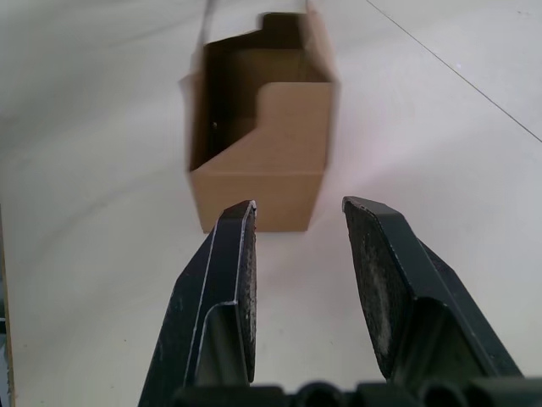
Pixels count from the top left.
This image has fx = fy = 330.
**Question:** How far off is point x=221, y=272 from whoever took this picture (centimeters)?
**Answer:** 6.5 centimeters

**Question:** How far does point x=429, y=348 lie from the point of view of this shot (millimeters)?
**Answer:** 60 millimeters

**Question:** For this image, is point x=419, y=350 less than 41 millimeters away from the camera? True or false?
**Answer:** False

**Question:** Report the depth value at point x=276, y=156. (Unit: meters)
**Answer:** 0.161 meters

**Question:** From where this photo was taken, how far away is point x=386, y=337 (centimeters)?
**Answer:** 6.9 centimeters

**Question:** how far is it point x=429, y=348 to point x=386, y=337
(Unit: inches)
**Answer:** 0.4 inches

